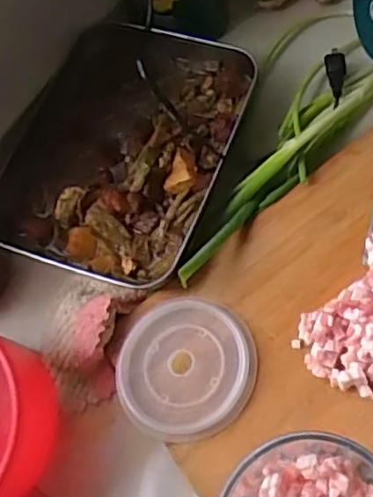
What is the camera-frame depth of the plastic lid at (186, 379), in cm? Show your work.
Opposite edges: (186, 298), (186, 442)
Actual size parallel to the image plane ≈ 11.8 cm
Size in the image = 442 - 298 = 144 px
Focal length ≈ 640 px
Depth = focal length × actual size / size in the image = 640 × 11.8 / 144 = 52.4 cm
